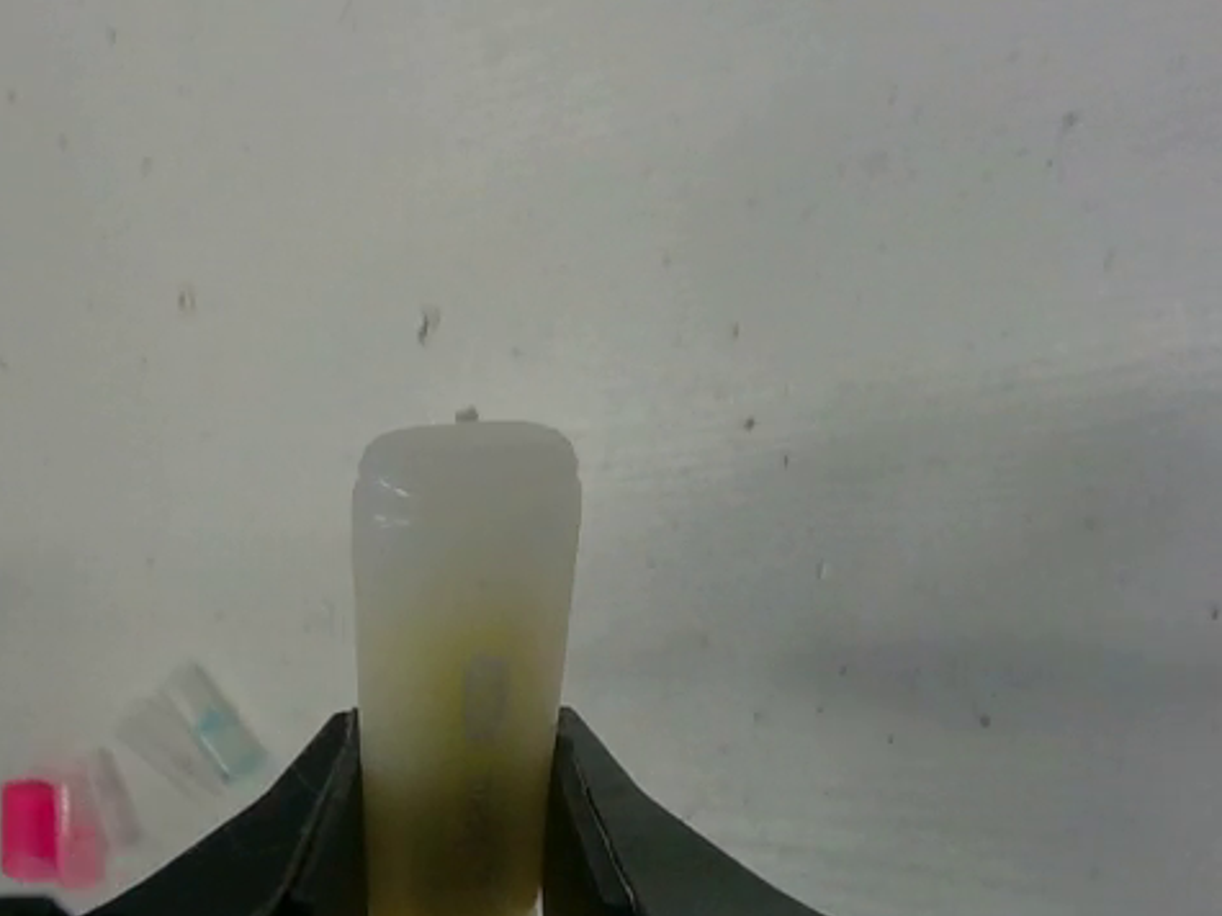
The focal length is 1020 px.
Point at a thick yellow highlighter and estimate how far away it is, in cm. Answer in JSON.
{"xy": [448, 747], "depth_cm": 11.6}
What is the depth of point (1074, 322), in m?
0.18
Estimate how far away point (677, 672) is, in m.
0.23
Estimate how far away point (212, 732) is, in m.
0.31
